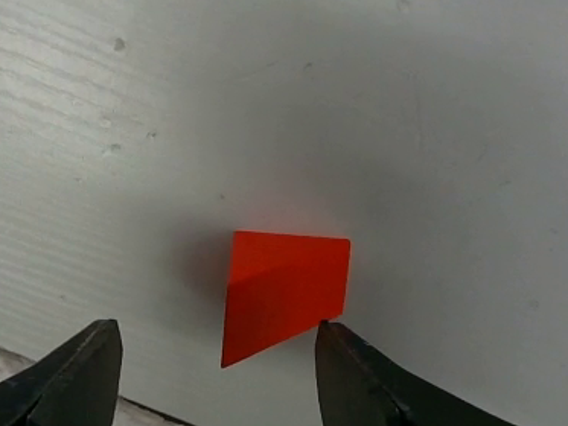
Verify: the spot at 255,320 has smaller depth from the camera than the spot at 475,292.

yes

depth from camera for the spot at 245,235
Round it. Say it as you would aloud.

seven inches

Determine whether the spot at 443,320 is positioned at a distance of less than 20 inches from the camera.

yes

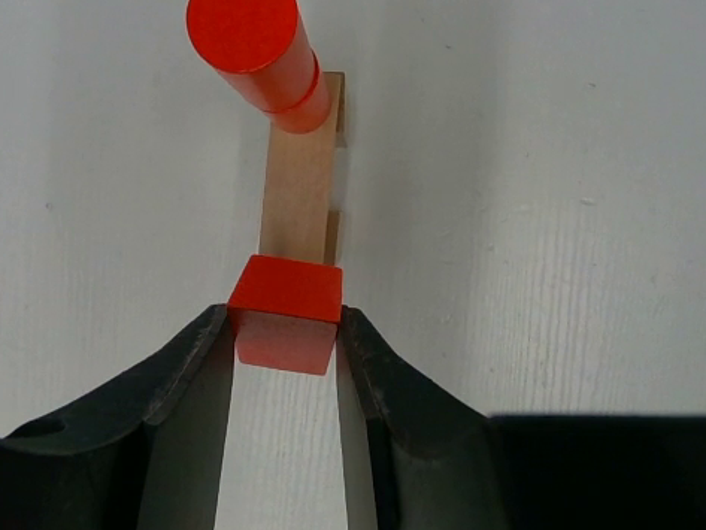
depth from camera for the spot at 406,208
Round it. Say it as you would aloud.

eleven inches

Determine whether the spot at 672,362 is positioned at a distance of less than 6 inches from the camera.

no

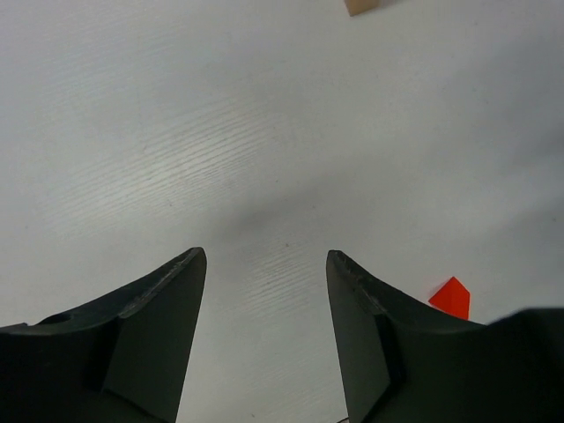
depth from camera for the spot at 152,233
Round it. Say it as you would aloud.

eleven inches

Determine whether the spot at 240,84 is positioned at a distance of less than 20 inches from the camera.

yes

